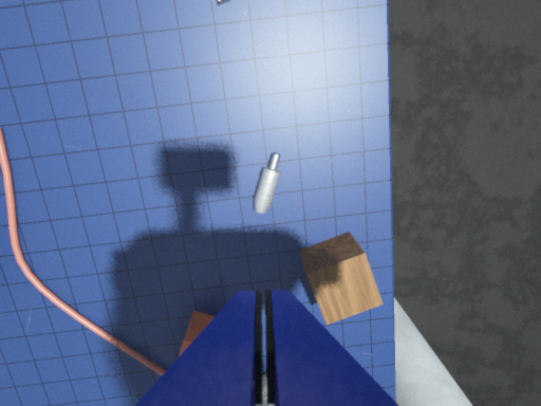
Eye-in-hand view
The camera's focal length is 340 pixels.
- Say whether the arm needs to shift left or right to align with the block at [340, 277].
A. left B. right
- B
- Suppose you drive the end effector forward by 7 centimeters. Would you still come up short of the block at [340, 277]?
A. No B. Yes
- B
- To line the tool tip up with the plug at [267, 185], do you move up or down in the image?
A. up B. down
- A
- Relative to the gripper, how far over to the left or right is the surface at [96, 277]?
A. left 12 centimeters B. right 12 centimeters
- A
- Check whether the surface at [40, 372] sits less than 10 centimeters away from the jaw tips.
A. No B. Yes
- A
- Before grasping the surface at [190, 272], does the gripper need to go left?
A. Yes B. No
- A
